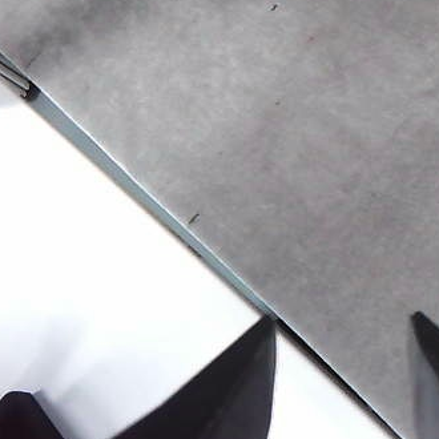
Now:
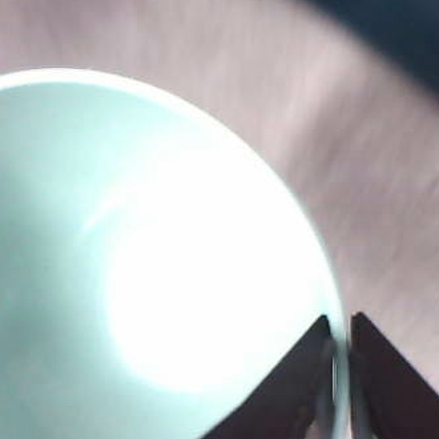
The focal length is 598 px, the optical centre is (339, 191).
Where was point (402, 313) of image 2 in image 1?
out of view
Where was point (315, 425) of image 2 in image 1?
on the gripper
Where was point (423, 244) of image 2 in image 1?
out of view
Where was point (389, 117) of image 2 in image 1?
out of view
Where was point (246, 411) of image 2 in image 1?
on the gripper
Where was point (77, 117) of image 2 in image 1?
out of view
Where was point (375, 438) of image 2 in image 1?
on the gripper
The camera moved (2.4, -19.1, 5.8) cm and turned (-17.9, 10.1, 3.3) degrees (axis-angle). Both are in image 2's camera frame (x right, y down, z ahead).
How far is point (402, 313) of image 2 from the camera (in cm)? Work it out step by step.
Match in image 1: out of view, so can't triangulate
Depth ≈ 25.0 cm
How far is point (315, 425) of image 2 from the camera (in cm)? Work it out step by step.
Match in image 1: it moves with the camera, so can't triangulate
Depth ≈ 9.0 cm
